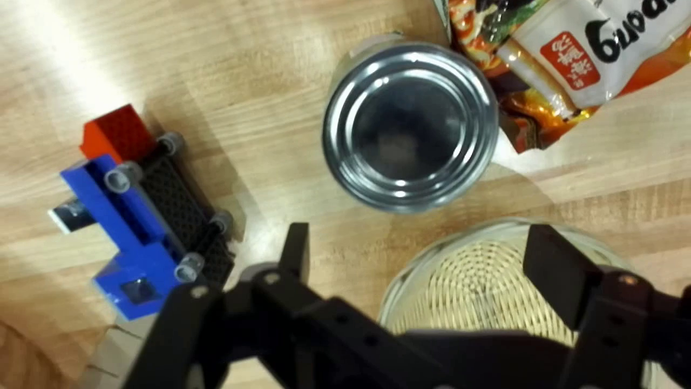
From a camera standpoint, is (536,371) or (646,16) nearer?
(536,371)

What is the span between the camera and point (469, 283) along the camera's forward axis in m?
0.275

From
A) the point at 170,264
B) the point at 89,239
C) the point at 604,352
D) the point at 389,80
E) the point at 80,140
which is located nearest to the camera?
the point at 604,352

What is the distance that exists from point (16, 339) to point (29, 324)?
0.51 inches

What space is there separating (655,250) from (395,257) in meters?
0.173

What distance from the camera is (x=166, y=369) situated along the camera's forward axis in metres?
0.080

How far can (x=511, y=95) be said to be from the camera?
0.184m

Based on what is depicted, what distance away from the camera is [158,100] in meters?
0.219

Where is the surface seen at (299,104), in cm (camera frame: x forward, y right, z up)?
(22.1, -2.6, 5.1)

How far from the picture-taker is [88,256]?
26.3 centimetres

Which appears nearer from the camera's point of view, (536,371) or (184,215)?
(536,371)

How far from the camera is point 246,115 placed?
0.223 meters

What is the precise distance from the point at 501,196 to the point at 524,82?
0.281 ft

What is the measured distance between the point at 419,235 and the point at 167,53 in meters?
0.182

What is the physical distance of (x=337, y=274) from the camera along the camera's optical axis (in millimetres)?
272

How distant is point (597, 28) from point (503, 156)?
85 mm

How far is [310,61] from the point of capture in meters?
0.211

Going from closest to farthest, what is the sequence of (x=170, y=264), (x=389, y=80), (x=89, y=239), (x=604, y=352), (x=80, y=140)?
(x=604, y=352) → (x=389, y=80) → (x=170, y=264) → (x=80, y=140) → (x=89, y=239)

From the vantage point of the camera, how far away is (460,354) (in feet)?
0.287

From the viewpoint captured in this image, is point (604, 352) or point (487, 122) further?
point (487, 122)

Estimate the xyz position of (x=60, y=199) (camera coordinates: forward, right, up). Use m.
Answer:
(0.245, -0.177, -0.002)

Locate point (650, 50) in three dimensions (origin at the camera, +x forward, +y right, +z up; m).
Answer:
(0.170, 0.130, 0.062)
